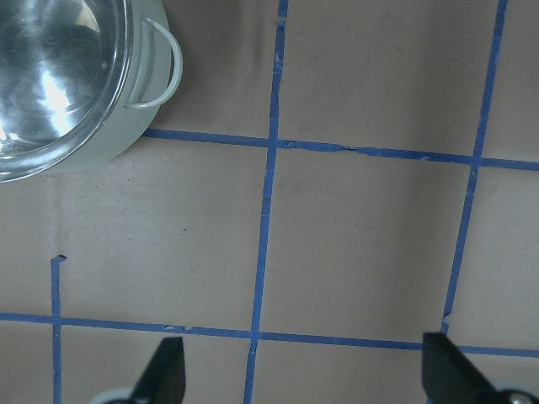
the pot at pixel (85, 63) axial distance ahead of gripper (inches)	9.5
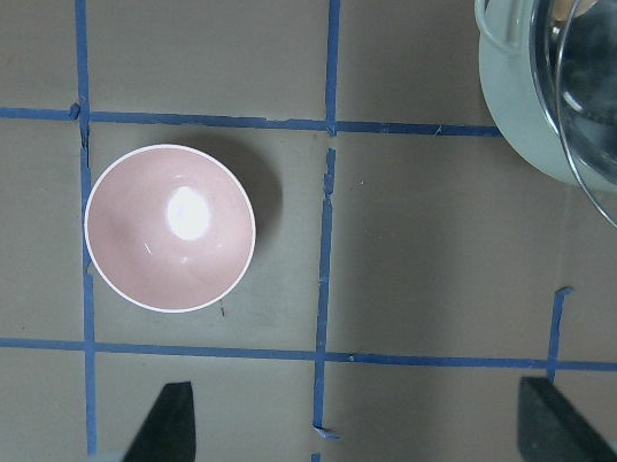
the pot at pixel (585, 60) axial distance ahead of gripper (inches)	12.5
